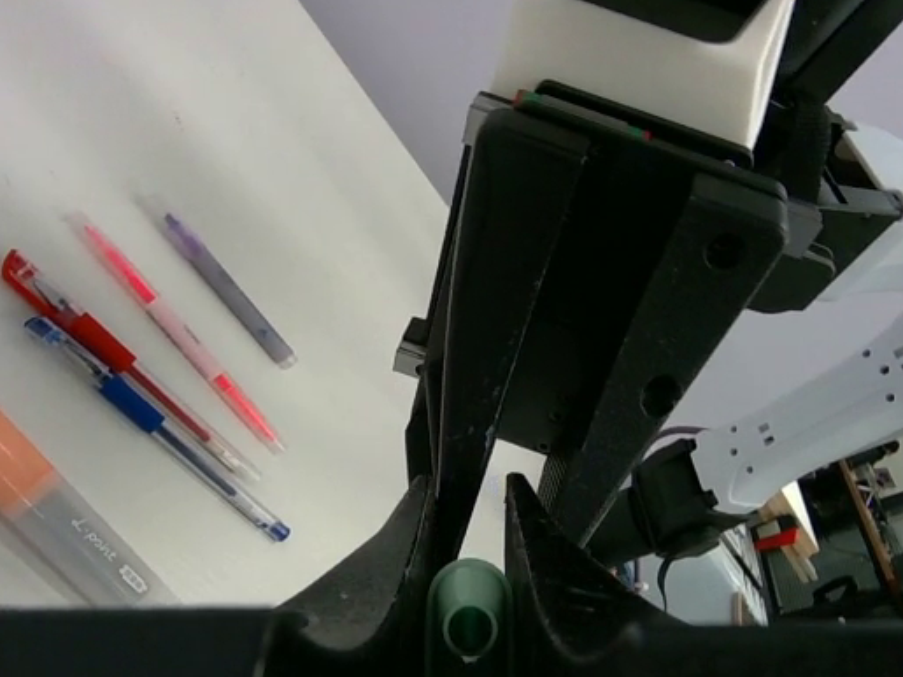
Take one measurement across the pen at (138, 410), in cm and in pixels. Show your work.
True size ≈ 15.1 cm
Edges: (32, 318), (285, 537)
Apparent size = √((285 - 32)² + (537 - 318)²) = 335 px
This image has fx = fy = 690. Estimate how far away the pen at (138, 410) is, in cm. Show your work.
Depth = focal length × true size / apparent size = 690 × 15.1 / 335 = 31.1 cm
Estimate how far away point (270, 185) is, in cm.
47.6
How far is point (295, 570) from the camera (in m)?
0.354
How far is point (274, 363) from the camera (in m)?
0.404
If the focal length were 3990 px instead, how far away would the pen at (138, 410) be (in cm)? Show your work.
Depth = focal length × true size / apparent size = 3990 × 15.1 / 335 = 179.8 cm
